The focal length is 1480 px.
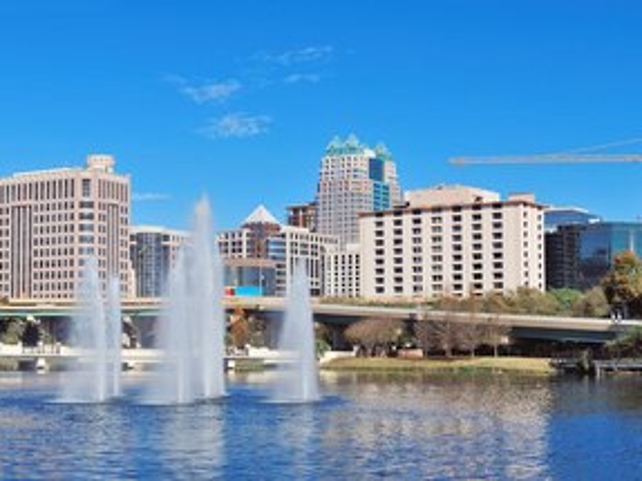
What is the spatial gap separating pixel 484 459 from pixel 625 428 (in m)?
17.1

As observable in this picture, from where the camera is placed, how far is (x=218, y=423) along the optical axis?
6971 cm

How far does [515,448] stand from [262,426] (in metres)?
14.4

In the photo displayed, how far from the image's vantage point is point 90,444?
5871 centimetres

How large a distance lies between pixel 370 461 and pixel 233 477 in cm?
688

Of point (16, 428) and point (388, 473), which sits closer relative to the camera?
point (388, 473)

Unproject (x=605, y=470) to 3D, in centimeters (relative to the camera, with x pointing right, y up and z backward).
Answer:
(967, -786, -5114)

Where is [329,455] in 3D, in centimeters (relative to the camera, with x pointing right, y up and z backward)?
(33, -802, -5534)

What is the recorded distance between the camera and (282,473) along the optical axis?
49388 mm

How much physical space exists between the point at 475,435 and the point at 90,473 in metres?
22.3

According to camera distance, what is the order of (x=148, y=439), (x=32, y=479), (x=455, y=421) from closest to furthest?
(x=32, y=479) < (x=148, y=439) < (x=455, y=421)

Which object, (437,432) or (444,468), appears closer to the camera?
(444,468)

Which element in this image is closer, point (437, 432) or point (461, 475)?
point (461, 475)

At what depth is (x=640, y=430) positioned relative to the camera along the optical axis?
223ft

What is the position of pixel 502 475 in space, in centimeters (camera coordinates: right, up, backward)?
(600, -779, -4951)

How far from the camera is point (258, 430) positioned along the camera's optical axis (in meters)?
66.4

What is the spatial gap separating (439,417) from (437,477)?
29.3 metres

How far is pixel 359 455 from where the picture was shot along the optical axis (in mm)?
55465

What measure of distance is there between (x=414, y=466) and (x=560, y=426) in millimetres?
21250

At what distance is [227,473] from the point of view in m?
49.1

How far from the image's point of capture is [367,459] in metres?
53.9

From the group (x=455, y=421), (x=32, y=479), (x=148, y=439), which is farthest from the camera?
(x=455, y=421)

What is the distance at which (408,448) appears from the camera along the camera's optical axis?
58.4m
